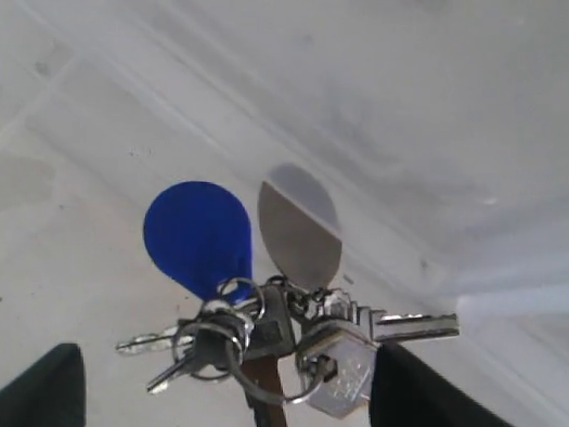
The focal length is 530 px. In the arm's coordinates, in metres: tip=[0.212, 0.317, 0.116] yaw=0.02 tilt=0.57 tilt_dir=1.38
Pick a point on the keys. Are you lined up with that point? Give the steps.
Keys: at (261, 325)
Going straight down, the gripper lands at: (222, 371)
Offset right in the picture ≈ 0.012 m
Offset up in the picture ≈ 0.013 m
Picture right, in the arm's axes = (cos(yaw), sin(yaw)) = (cos(0.02), sin(0.02)) = (1.000, 0.020)
Picture up, in the arm's axes = (-sin(yaw), cos(yaw)) = (-0.020, 1.000)
Move = offset right × picture right + offset up × picture up = 0.012 × (1.000, 0.020) + 0.013 × (-0.020, 1.000) = (0.012, 0.013) m
New position = tip + move = (0.212, 0.317) + (0.012, 0.013) = (0.224, 0.330) m
Distance to move = √(0.012² + 0.013²) = 0.018 m
Lined up (within 0.02 m)? 0.018 < 0.02, so yes
